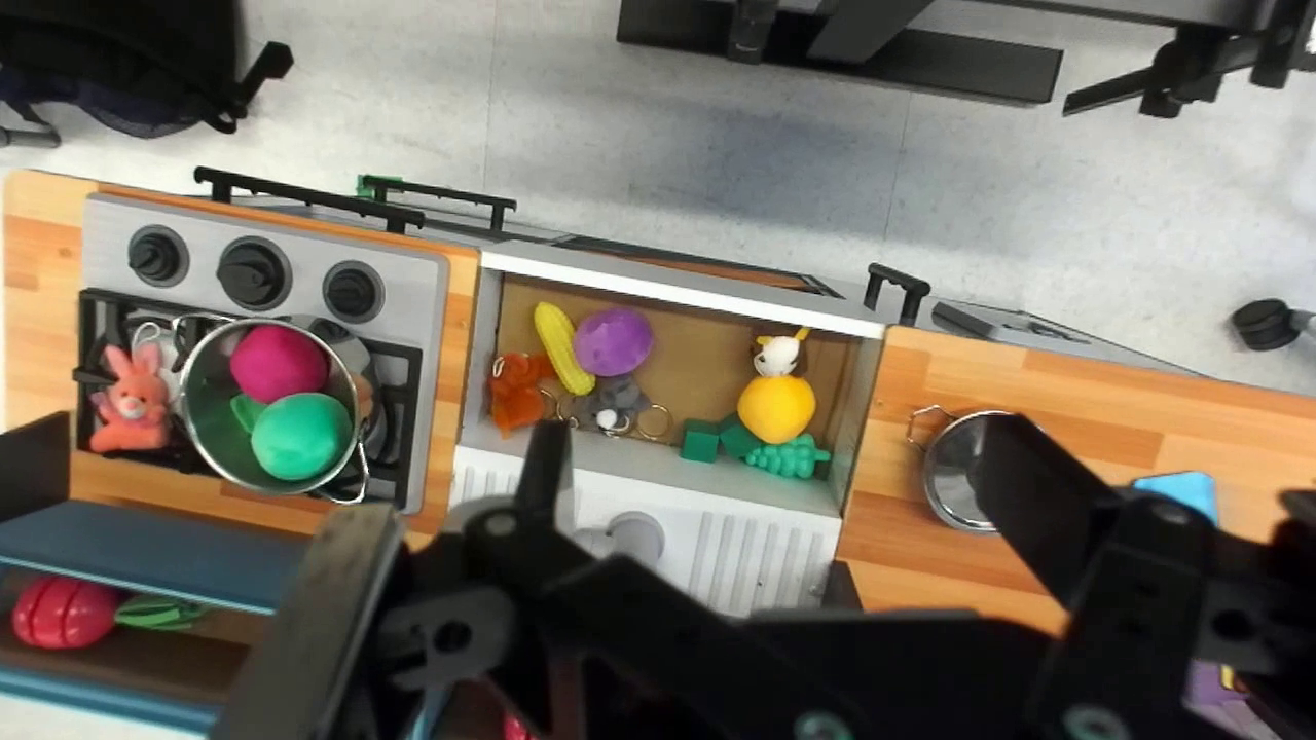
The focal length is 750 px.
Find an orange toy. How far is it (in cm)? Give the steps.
Location: (518, 373)
Endpoints: (521, 354), (521, 426)
Size in the image = 426 - 354 = 72 px
Physical size: about 6.3 cm
Depth = focal length * physical size / size in the image = 750 * 6.3 / 72 = 65.6 cm
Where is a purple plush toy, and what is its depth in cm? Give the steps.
Location: (614, 332)
Endpoints: (576, 354), (651, 331)
Size in the image = sqrt((651 - 576)^2 + (354 - 331)^2) = 78 px
Physical size: about 6.7 cm
Depth = focal length * physical size / size in the image = 750 * 6.7 / 78 = 64.4 cm
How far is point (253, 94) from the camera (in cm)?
111.1
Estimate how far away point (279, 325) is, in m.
0.538
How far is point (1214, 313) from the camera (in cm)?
108.6
